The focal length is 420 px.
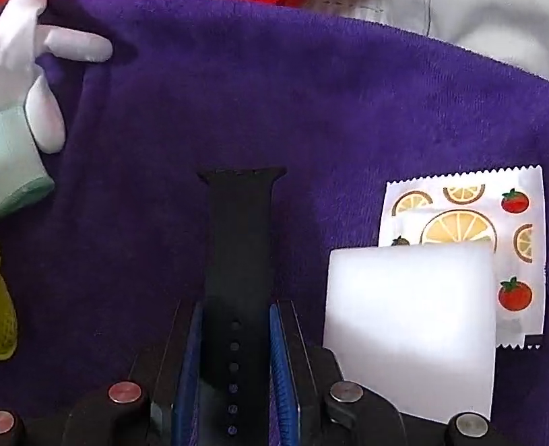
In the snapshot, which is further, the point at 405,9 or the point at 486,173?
the point at 405,9

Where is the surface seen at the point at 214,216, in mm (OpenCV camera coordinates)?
(-20, -2, 137)

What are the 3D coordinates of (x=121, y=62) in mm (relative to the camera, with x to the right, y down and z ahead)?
(-82, -87, 202)

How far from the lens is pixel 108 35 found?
0.197 meters

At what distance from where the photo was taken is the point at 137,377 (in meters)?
0.084

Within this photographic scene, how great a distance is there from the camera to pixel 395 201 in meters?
0.159

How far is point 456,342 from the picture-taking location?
0.099 meters

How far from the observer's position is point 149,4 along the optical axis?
0.180 metres

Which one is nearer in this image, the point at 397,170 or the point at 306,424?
the point at 306,424

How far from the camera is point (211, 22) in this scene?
0.176m

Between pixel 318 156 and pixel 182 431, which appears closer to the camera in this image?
pixel 182 431

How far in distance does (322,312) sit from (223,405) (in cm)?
5.3

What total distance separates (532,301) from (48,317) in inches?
7.28

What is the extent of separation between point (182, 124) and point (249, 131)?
32mm

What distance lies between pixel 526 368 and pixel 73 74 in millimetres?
249

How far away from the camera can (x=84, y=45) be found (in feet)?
0.611

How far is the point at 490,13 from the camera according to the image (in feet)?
0.447

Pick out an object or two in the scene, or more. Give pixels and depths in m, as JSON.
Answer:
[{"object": "white glove", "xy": [5, 87], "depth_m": 0.171}, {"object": "fruit-printed wrapper", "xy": [516, 234], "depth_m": 0.125}, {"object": "purple towel", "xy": [294, 99], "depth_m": 0.181}, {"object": "black watch strap", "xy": [234, 288], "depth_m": 0.124}, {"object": "white sponge block", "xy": [412, 328], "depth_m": 0.105}]
